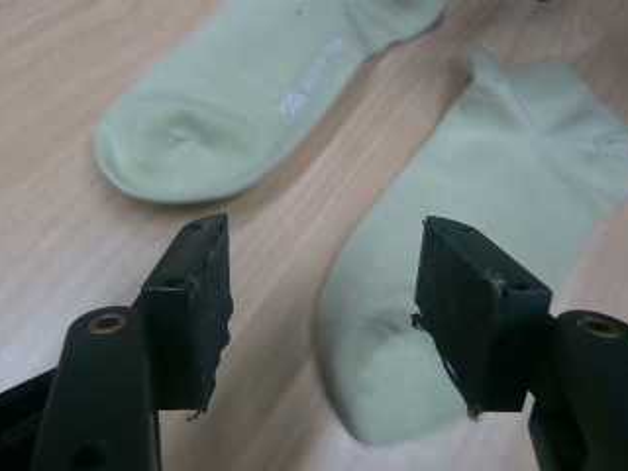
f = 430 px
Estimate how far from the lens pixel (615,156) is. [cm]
20
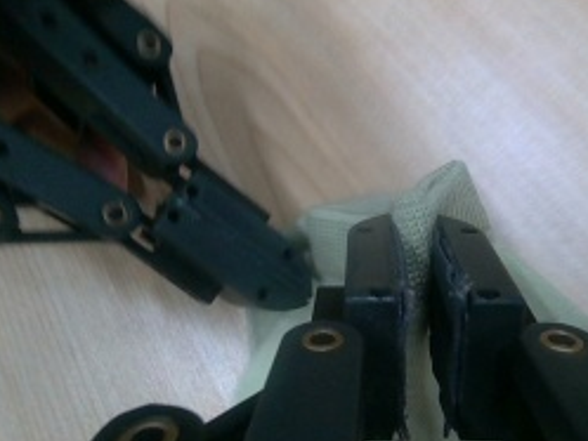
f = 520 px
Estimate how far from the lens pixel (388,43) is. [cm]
17
